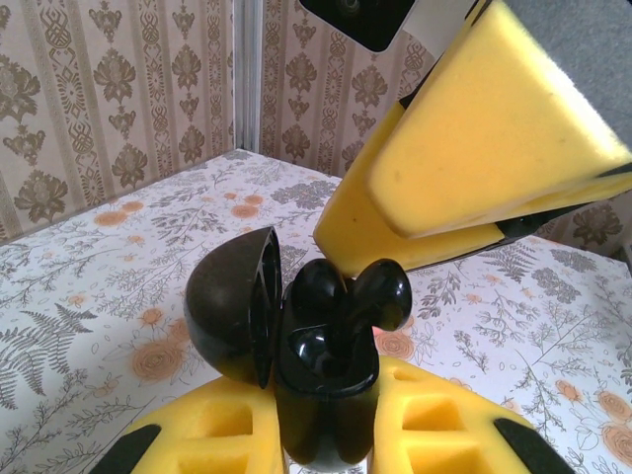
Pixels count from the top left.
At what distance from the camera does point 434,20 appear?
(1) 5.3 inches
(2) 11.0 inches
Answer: (1)
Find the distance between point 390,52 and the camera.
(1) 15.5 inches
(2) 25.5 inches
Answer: (2)
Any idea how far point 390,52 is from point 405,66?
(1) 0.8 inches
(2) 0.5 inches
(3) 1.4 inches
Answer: (3)
